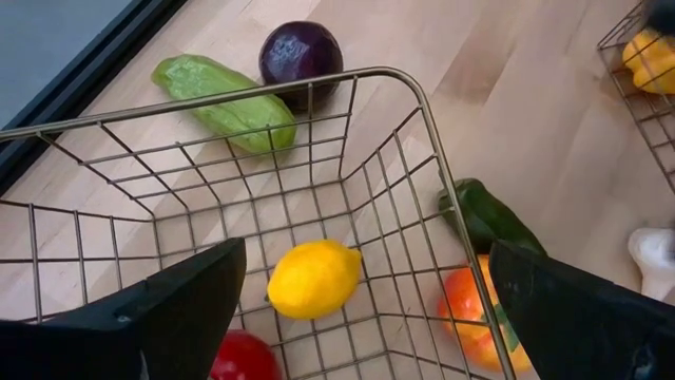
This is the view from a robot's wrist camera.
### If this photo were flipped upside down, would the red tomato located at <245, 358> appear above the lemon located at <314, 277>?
Yes.

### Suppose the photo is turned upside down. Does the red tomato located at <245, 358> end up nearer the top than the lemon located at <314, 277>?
Yes.

